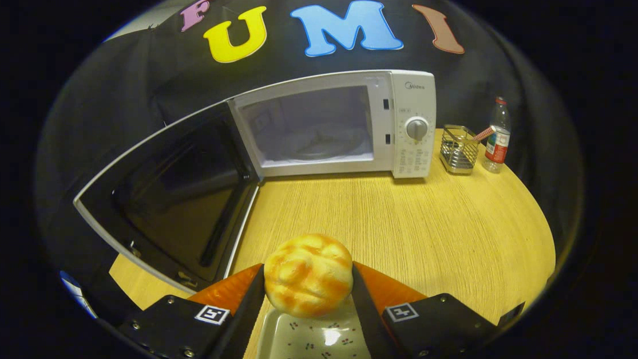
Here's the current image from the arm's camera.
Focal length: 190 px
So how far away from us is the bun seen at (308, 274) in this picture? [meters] 0.106 meters.
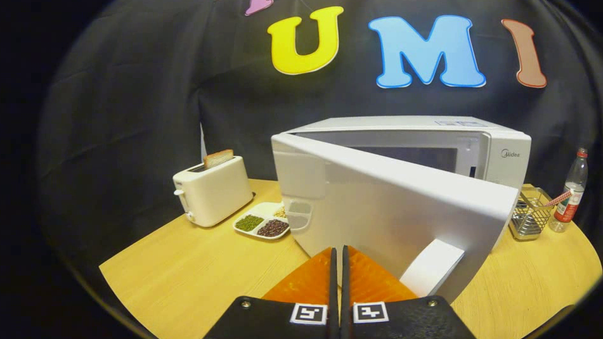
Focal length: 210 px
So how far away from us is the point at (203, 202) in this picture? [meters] 0.491 meters.
